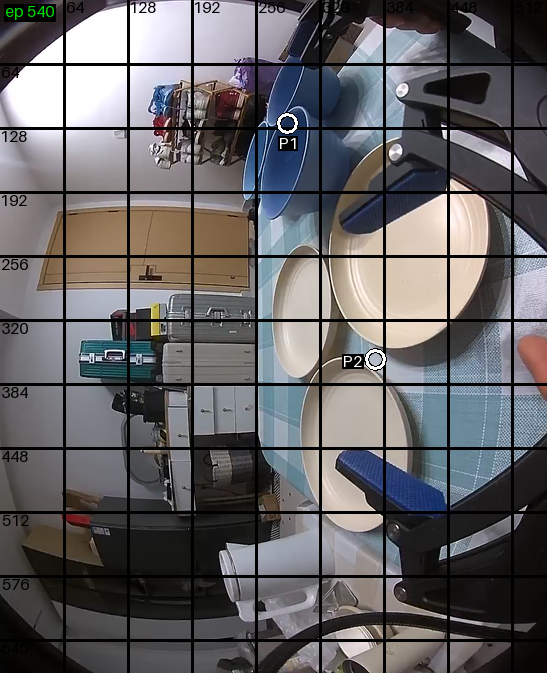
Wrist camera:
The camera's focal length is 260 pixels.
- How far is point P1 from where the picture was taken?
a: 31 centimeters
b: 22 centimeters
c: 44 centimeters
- a
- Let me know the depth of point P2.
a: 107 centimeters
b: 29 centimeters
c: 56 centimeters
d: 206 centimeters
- b
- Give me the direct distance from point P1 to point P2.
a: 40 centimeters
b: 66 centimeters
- a
